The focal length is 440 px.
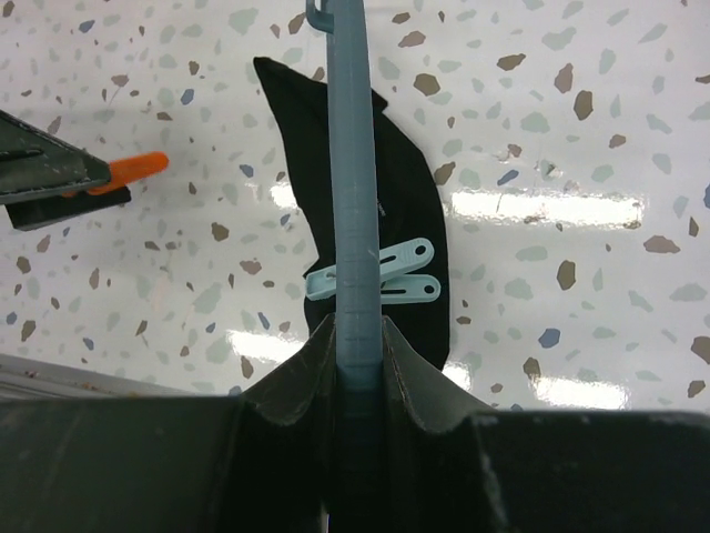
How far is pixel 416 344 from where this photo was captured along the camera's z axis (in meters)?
0.330

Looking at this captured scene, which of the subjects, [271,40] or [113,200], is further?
[271,40]

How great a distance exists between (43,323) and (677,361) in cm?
55.2

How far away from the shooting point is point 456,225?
0.326 meters

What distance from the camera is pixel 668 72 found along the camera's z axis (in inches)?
11.37

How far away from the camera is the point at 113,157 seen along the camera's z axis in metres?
0.414

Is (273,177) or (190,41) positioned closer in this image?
(273,177)

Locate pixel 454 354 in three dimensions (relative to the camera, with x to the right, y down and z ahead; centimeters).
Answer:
(6.7, 6.1, 32.6)

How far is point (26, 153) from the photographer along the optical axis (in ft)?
0.793

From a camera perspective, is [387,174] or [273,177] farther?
[273,177]

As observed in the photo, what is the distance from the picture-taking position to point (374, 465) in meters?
0.090

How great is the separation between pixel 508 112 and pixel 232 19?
0.833 ft

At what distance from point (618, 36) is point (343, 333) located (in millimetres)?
321

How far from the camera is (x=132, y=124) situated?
0.408m

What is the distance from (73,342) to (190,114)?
9.83 inches

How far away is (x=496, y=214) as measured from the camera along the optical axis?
0.318 m

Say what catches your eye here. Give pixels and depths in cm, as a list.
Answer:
- pale blue clip (407, 295): 19.6 cm

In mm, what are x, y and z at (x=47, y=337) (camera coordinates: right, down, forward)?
(-319, 64, 434)
